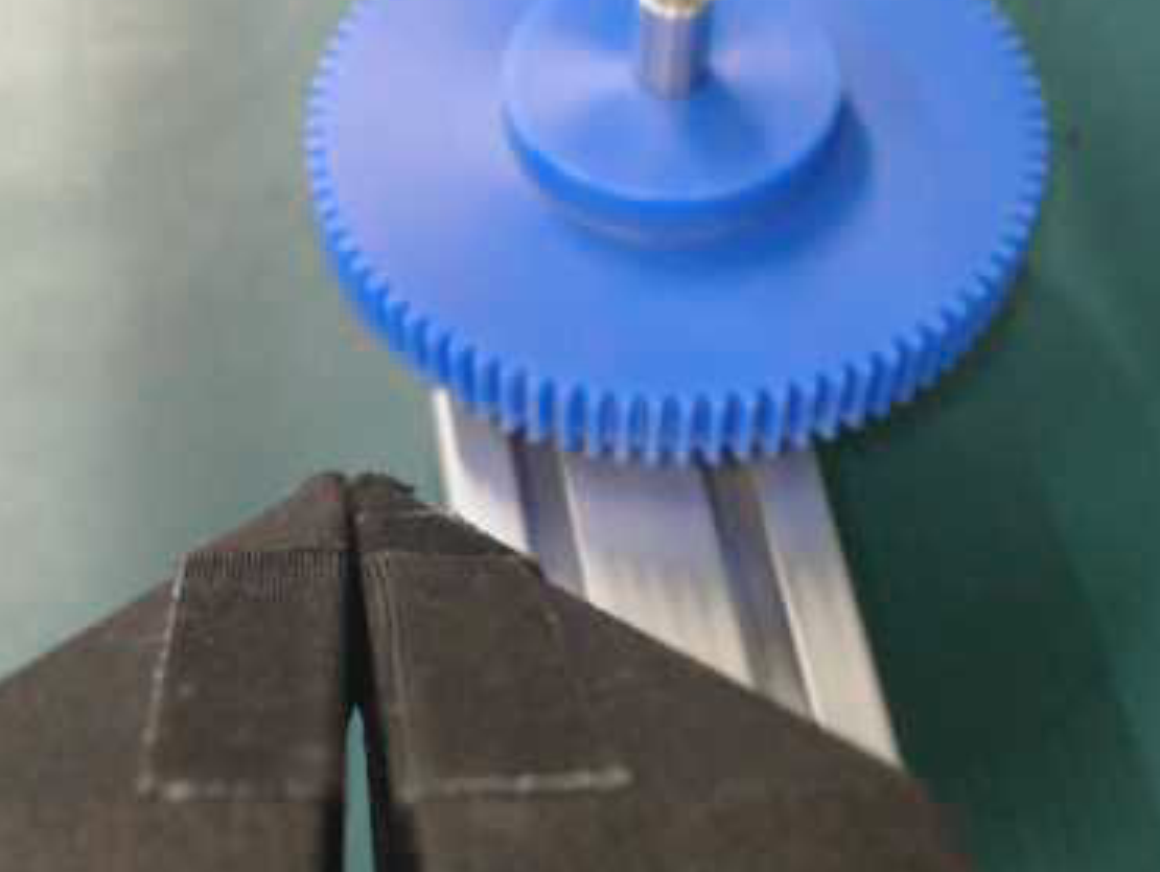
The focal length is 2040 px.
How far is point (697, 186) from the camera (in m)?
0.32
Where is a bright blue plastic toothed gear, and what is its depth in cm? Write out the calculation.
Position in the image: (725, 271)
Edge pixels: (311, 167), (1045, 167)
Size in the image = 1045 − 311 = 734 px
True size ≈ 11.9 cm
Distance = focal length × true size ÷ size in the image = 2040 × 11.9 ÷ 734 = 33.1 cm
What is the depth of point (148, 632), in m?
0.12
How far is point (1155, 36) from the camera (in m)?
0.41
